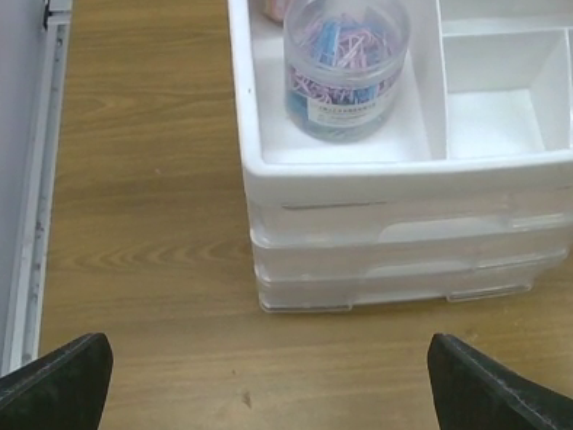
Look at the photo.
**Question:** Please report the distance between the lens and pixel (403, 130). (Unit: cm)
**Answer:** 30.9

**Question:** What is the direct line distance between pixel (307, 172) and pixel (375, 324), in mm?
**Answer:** 236

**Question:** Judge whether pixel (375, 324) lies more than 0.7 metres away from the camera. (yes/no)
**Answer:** No

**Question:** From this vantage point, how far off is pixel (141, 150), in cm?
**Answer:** 54.4

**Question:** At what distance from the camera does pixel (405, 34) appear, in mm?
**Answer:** 272

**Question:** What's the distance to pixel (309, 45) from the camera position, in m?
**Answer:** 0.278

